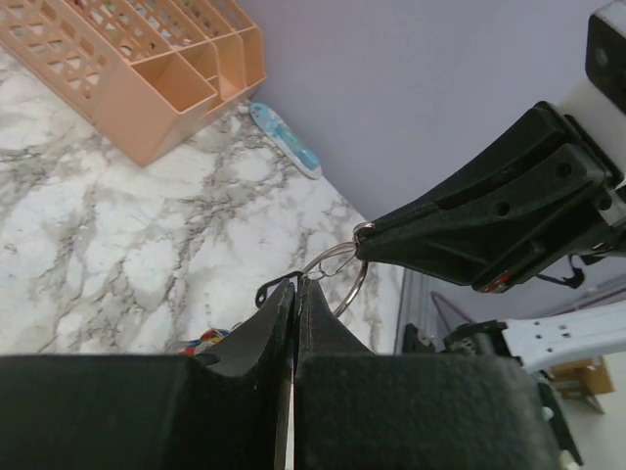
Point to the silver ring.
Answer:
[340,269]

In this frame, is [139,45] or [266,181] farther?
[266,181]

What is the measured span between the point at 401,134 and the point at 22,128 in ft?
1.717

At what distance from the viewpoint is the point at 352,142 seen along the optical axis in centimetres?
68.7

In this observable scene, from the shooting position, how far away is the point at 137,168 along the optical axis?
0.412 metres

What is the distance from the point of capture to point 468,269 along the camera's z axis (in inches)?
9.47

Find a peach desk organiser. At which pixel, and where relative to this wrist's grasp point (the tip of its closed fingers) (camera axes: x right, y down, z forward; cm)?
(146, 69), offset (-16.6, -19.2, 23.7)

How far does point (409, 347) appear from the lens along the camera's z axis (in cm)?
58.5

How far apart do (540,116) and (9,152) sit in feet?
1.315

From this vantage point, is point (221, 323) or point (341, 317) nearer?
point (221, 323)

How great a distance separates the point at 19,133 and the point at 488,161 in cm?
38.8

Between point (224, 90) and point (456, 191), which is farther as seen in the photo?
point (224, 90)

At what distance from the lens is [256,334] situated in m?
0.090

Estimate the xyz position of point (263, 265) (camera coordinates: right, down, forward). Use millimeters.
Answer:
(-65, 31, 470)

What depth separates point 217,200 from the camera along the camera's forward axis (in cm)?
47.3

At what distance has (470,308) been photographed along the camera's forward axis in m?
0.822

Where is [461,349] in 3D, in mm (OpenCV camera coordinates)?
(182, 137, 481)

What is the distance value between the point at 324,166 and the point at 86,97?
1.385 ft

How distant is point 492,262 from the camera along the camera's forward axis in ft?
0.741
